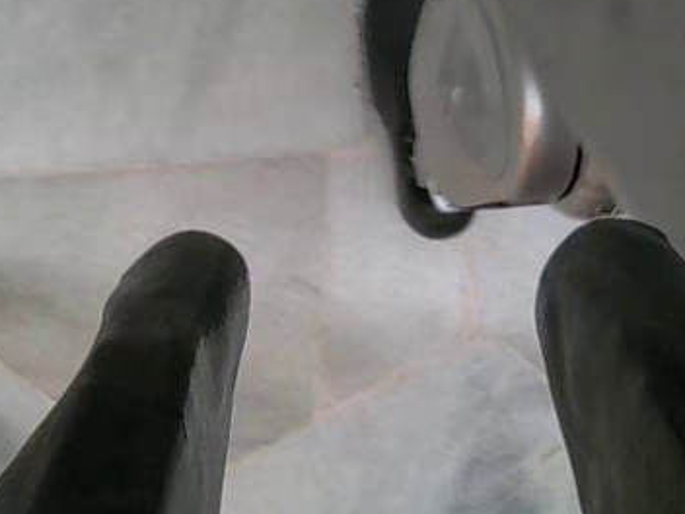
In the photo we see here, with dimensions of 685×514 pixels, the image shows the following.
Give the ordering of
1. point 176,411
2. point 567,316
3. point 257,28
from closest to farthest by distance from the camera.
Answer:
point 176,411 → point 567,316 → point 257,28

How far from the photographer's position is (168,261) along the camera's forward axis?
0.302 ft

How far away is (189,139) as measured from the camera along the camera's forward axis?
57.4 cm

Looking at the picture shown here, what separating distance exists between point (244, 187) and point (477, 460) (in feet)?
0.96

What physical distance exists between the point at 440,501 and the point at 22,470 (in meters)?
0.63

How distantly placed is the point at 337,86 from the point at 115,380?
51.4cm

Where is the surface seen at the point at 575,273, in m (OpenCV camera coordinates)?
(0.028, 0.002, 0.094)

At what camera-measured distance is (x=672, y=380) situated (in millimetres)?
69

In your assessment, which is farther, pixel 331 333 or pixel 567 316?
pixel 331 333

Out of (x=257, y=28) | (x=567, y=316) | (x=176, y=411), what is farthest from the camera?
(x=257, y=28)

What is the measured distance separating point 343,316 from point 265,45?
21.1cm

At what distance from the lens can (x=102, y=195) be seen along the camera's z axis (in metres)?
0.58

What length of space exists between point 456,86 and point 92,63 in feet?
1.22

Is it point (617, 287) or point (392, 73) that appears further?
point (392, 73)

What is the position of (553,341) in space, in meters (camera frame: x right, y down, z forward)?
(0.026, 0.010, 0.096)

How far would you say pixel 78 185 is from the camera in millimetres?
581

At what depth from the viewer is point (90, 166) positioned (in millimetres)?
577

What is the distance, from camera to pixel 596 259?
92 millimetres

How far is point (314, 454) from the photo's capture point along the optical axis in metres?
0.64

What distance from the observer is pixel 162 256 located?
0.09m

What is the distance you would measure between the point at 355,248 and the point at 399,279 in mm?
42

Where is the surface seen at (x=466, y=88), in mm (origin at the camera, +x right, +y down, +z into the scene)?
(41, -56, 258)
